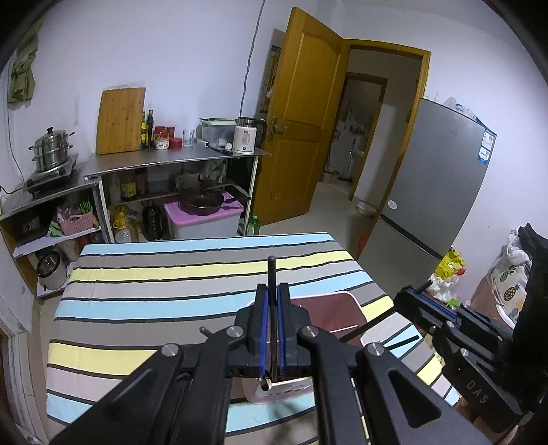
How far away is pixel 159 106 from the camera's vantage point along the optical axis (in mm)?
1086

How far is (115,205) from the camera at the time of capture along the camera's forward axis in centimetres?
110.6

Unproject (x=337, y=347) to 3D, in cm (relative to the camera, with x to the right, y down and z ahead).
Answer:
(2.4, 4.1, 6.7)

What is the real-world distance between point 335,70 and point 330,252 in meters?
1.77

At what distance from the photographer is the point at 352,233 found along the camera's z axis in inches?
85.69

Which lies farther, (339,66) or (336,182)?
(336,182)

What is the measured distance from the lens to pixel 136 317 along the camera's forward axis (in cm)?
29.3

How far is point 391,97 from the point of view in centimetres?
203.4

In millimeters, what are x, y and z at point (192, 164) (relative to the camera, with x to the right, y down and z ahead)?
(-594, -539, 1459)

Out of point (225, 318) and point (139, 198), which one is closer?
point (225, 318)

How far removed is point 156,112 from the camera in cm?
109.8

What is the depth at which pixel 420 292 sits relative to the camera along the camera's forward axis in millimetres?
125

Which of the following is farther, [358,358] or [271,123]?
[271,123]

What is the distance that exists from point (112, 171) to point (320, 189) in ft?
9.24

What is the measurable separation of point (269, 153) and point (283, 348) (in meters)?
1.46

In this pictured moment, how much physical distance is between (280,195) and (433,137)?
1.35m

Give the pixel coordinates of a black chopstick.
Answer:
[271, 270]

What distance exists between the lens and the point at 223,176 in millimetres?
1583
